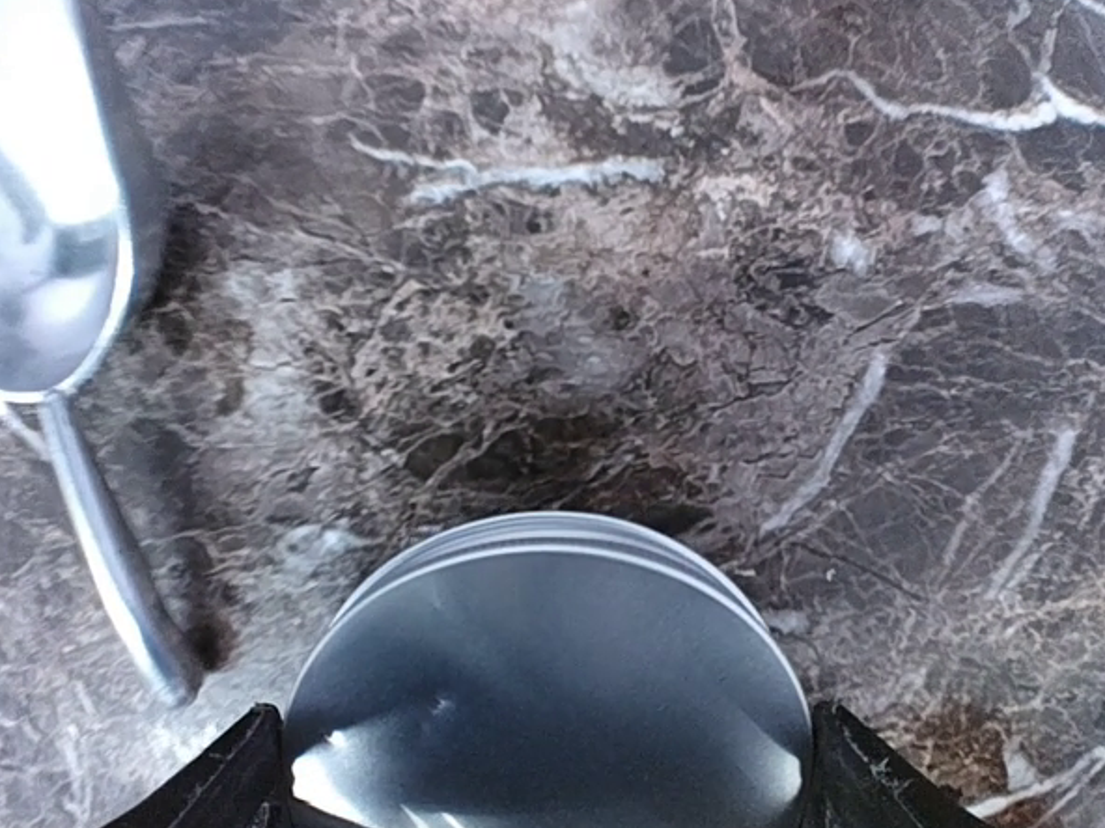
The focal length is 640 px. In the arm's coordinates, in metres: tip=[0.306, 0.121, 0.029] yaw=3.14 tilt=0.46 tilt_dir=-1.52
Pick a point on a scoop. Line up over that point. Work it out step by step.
Scoop: pixel (64, 213)
Where the gripper would land: (544, 748)
Offset right in the image ~ -0.089 m
Offset up in the image ~ 0.093 m
Image right, in the arm's axes = (cos(yaw), sin(yaw)) = (cos(3.14), sin(3.14)) = (-1.000, 0.002)
Image up, in the arm's axes = (-sin(yaw), cos(yaw)) = (-0.002, -1.000)
Move = offset right * image right + offset up * image up = -0.089 * (-1.000, 0.002) + 0.093 * (-0.002, -1.000) = (0.089, -0.093) m
Goal = tip + move = (0.306, 0.121) + (0.089, -0.093) = (0.395, 0.028) m
Distance to move = sqrt(0.089**2 + (-0.093)**2) = 0.129 m
Lined up to begin with (within 0.02 m)? 0.129 >= 0.02, so no
